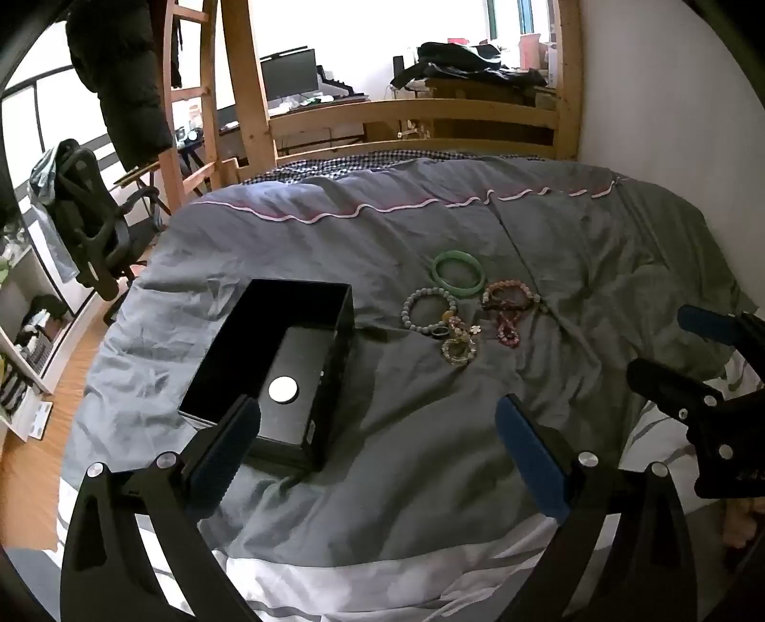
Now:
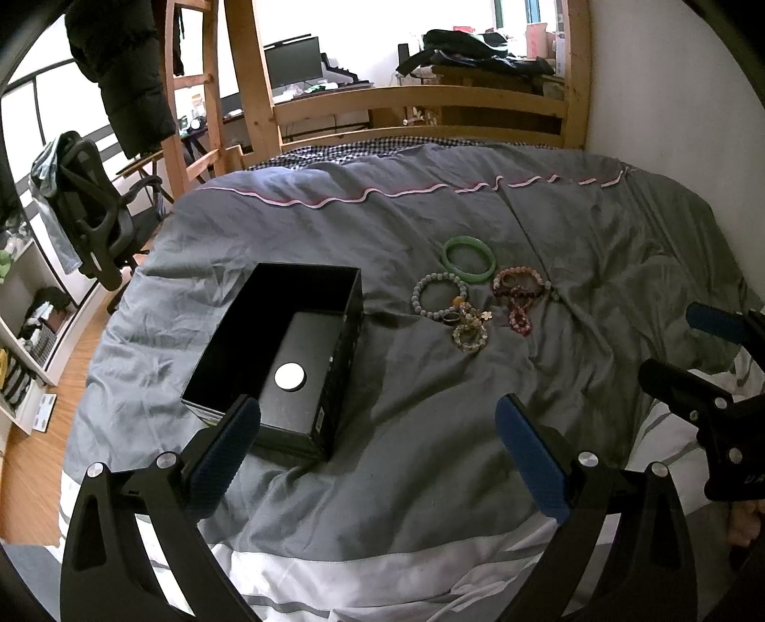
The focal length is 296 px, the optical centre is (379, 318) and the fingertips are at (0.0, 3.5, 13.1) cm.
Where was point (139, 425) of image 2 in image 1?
[136, 434]
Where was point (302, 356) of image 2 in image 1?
[295, 370]
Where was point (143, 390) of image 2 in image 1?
[140, 400]
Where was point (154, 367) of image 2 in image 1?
[151, 379]
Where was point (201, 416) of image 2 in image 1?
[196, 426]
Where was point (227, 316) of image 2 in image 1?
[222, 330]
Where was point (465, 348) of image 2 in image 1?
[454, 362]
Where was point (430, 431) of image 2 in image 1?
[418, 442]
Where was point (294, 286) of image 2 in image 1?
[287, 301]
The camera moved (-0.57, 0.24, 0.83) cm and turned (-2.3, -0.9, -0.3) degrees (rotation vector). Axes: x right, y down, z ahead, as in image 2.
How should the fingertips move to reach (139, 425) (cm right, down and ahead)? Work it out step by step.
Match in image 1: (136, 434)
Lens distortion: too large to triangulate
Depth by eye ~ 20.1 cm
Right of the camera ~ -23.3 cm
Down from the camera ~ 10.3 cm
Offset = (right, down, depth) - fingertips = (-23.3, 10.3, 20.1) - (0.0, 3.5, 13.1) = (-23.3, 6.8, 7.0) cm
Between the fingers? no
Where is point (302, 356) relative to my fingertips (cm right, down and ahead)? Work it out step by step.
Match in image 1: (295, 370)
Lens distortion: small
With the camera's turn undone = (295, 370) rotated by (2.3, 0.9, 0.3) degrees = (300, 357)
Disparity in x = 300 - 302 = -2 px, too small to triangulate
Depth by eye ~ 29.4 cm
Right of the camera ~ -7.9 cm
Down from the camera ~ 3.9 cm
Offset = (right, down, depth) - fingertips = (-7.9, 3.9, 29.4) - (0.0, 3.5, 13.1) = (-7.9, 0.4, 16.3) cm
Between the fingers? no
